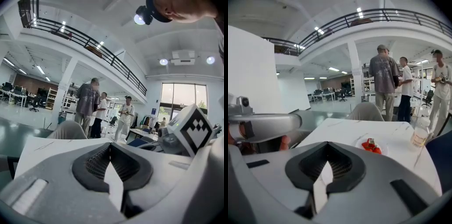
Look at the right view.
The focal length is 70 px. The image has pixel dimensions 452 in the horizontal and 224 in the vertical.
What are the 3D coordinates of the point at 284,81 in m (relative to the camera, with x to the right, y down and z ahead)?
(-3.095, -1.775, 2.719)

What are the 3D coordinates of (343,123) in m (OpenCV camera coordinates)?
(0.027, 0.091, 0.520)

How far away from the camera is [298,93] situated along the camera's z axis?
12.240 ft

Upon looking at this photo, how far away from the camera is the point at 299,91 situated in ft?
12.42

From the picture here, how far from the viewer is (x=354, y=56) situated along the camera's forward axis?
160.4 cm

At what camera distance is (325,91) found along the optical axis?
5.82 m

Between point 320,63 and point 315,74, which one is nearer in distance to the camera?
point 320,63

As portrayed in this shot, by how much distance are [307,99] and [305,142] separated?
15.752 feet

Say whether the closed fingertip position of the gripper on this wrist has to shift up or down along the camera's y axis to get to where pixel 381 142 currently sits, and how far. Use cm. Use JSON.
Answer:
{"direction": "down", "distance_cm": 10.9}

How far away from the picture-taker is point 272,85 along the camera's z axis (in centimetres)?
65.1

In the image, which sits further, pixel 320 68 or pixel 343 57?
pixel 320 68

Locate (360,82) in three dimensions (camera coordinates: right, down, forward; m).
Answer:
(0.645, -0.897, 1.888)

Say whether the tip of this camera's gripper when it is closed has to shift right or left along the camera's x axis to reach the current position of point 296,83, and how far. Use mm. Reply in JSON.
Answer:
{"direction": "left", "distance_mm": 2760}

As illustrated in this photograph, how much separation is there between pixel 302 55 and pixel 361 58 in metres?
3.05

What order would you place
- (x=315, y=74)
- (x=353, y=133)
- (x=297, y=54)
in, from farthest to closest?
1. (x=315, y=74)
2. (x=297, y=54)
3. (x=353, y=133)

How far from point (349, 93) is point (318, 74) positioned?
136.86 inches

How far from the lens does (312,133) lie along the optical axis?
0.44m

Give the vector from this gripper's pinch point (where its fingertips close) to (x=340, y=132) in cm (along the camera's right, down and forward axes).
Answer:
(2.7, 8.6, 32.2)

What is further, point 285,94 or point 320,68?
point 320,68

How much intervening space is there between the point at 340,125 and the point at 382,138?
0.29 meters

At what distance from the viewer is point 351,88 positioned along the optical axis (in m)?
6.09

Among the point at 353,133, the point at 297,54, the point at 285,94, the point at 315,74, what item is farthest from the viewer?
the point at 315,74

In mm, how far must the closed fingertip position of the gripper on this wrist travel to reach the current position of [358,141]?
279

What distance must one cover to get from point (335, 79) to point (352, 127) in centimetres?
643.8

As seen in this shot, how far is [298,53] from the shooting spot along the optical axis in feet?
7.45

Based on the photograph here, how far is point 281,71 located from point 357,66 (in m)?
3.88

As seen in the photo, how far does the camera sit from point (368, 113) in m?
0.76
